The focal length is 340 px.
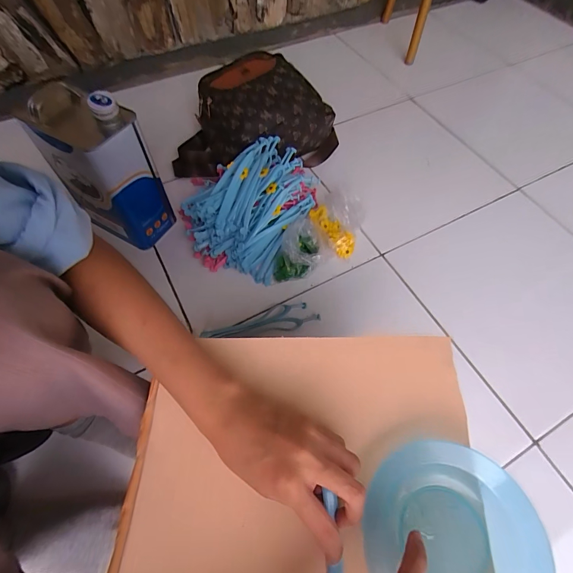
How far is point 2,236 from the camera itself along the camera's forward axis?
22.9cm

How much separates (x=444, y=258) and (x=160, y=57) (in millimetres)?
895

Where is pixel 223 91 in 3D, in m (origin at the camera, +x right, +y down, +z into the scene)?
(-0.124, -0.385, 0.672)

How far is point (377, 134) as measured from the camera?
3.025 ft

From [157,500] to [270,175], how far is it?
0.507 m

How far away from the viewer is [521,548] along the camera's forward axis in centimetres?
24.2

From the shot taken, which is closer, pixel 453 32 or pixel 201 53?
pixel 201 53

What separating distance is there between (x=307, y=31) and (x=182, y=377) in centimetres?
112.4

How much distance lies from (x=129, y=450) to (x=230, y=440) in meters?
0.305

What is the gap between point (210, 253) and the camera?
632 mm

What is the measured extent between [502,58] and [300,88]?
74.0 cm

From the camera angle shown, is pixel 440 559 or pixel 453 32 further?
pixel 453 32

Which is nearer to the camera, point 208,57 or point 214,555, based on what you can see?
point 214,555

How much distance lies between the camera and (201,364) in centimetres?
28.4

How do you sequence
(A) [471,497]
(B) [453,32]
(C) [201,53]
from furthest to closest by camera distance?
1. (B) [453,32]
2. (C) [201,53]
3. (A) [471,497]

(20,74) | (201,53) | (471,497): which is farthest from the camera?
(201,53)

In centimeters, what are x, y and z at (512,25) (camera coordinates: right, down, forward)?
(68.5, -79.4, 103.3)

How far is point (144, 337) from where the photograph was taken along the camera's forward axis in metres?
0.284

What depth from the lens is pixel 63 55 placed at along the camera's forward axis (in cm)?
79.3

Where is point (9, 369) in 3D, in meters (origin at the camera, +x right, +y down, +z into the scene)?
(-0.168, 0.050, 0.206)

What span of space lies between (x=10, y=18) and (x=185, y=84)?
0.374m

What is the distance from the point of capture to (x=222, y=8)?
88.0cm

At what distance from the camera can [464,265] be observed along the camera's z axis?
0.806m
